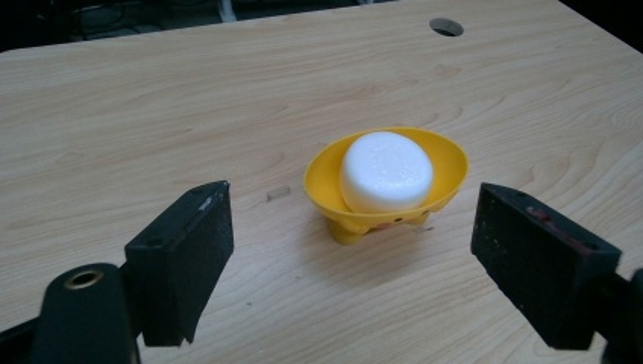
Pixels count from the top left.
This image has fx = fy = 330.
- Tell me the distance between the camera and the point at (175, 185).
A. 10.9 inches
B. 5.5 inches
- A. 10.9 inches
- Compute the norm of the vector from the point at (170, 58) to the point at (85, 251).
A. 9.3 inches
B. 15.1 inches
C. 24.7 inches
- A. 9.3 inches
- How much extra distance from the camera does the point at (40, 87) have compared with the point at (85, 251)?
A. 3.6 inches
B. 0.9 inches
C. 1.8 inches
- A. 3.6 inches
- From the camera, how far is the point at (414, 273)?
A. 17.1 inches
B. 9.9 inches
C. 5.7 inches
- B. 9.9 inches
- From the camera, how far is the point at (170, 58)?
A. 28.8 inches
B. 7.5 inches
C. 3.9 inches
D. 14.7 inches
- D. 14.7 inches
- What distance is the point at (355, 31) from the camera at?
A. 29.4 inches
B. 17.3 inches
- B. 17.3 inches
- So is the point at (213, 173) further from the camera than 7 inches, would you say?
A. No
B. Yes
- B. Yes
